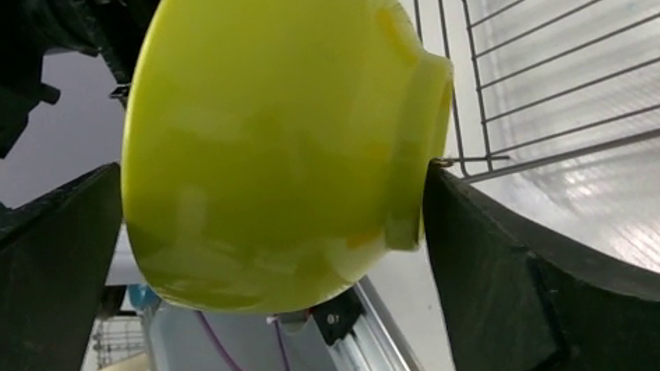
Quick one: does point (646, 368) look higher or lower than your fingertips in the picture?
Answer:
lower
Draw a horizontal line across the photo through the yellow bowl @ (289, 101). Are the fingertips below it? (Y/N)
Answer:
Y
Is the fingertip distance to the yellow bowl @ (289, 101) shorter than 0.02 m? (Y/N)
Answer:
N
